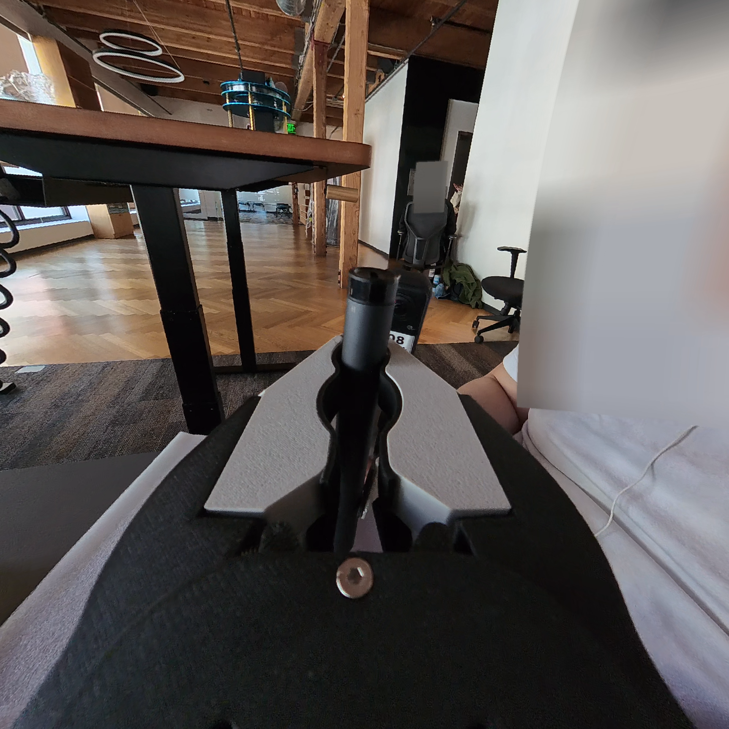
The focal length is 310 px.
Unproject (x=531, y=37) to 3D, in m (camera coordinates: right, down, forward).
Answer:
(1.408, -2.751, 2.575)

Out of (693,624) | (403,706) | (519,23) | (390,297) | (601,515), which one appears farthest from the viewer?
(519,23)

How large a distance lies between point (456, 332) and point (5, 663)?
275.9cm

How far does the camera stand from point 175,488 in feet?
0.226

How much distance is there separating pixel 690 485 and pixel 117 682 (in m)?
0.312

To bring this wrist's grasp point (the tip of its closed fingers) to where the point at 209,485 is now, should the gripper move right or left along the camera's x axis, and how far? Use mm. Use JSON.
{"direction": "left", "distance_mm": 34}

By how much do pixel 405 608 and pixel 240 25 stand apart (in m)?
7.346

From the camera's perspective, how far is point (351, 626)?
0.045m

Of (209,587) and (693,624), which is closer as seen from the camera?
(209,587)

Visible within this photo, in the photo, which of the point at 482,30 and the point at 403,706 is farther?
the point at 482,30

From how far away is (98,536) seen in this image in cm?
25.4

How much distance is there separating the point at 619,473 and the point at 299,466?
29.4 centimetres

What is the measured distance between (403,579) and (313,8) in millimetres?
6229

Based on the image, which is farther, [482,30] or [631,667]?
[482,30]

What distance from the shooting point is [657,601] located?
211 millimetres

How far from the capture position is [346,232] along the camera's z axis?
3.458 m

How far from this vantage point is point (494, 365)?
2164 mm

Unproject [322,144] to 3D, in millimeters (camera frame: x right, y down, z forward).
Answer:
(-69, -365, 506)

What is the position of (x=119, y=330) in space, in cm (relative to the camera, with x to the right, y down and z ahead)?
(-183.0, -25.7, 228.7)

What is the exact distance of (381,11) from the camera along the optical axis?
4.402 m

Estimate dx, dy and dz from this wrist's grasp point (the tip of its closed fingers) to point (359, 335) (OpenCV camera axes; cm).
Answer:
(-0.1, 0.4, -4.7)

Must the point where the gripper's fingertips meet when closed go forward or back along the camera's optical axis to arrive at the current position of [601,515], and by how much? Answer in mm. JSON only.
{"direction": "forward", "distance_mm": 103}

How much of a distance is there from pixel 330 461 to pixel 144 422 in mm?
1695

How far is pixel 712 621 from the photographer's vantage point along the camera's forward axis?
191 millimetres

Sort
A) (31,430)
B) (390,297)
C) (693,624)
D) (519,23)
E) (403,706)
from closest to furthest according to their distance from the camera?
1. (403,706)
2. (390,297)
3. (693,624)
4. (31,430)
5. (519,23)

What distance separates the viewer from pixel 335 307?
10.023 ft

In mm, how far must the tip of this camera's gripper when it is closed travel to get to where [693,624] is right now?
282
